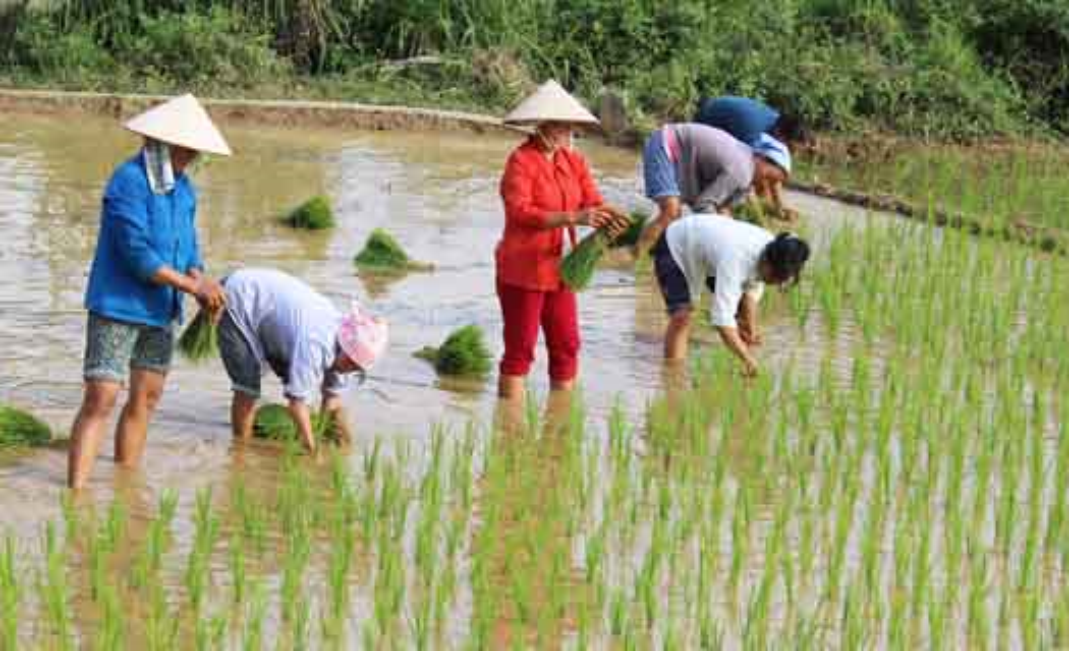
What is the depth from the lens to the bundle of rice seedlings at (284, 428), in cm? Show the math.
Opposite edges: (254, 420), (336, 432)
Real size parallel to the image plane ≈ 26.9 cm
Apparent size = √((336 − 254)² + (432 − 420)²) = 83 px
Focal length ≈ 3580 px
Distance = focal length × real size ÷ apparent size = 3580 × 26.9 ÷ 83 = 1160.3 cm
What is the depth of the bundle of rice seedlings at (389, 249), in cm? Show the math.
Opposite edges: (371, 231), (432, 270)
Real size parallel to the image plane ≈ 33.7 cm
Apparent size = √((432 − 371)² + (270 − 231)²) = 72 px
Distance = focal length × real size ÷ apparent size = 3580 × 33.7 ÷ 72 = 1675.6 cm
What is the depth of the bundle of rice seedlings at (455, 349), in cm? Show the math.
Opposite edges: (414, 354), (491, 354)
Real size parallel to the image plane ≈ 29.1 cm
Apparent size = 491 − 414 = 77 px
Distance = focal length × real size ÷ apparent size = 3580 × 29.1 ÷ 77 = 1353.0 cm
